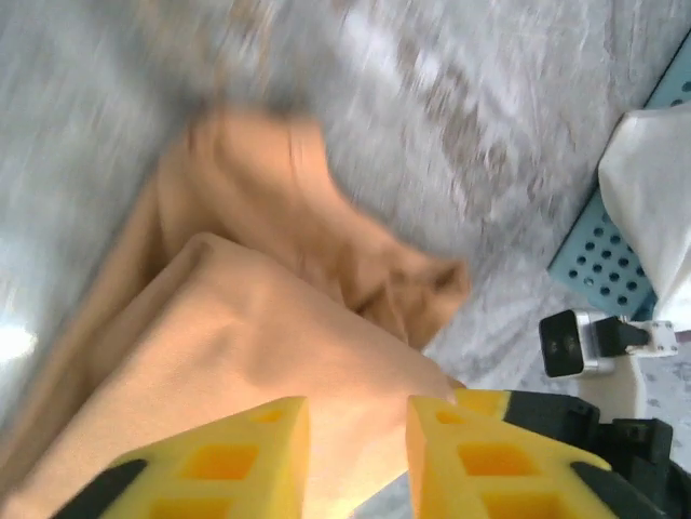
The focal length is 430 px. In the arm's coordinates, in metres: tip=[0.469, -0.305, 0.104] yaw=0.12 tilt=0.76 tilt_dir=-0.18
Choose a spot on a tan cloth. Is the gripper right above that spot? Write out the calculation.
Tan cloth: pixel (248, 324)
Where the gripper would land: (219, 285)
Error right in the picture ≈ 0.004 m
Error up in the picture ≈ -0.017 m
Picture right, in the arm's axes = (cos(yaw), sin(yaw)) = (cos(0.12), sin(0.12)) = (0.993, 0.120)
Picture up, in the arm's axes = (-sin(yaw), cos(yaw)) = (-0.120, 0.993)
Move = error right · picture right + error up · picture up = 0.004 · (0.993, 0.120) + (-0.017) · (-0.120, 0.993) = (0.006, -0.016) m
New position = tip + move = (0.469, -0.305) + (0.006, -0.016) = (0.475, -0.321) m
Distance to move = √(0.006² + (-0.016)²) = 0.017 m
Lined up (within 0.02 m)? 0.017 < 0.02, so yes
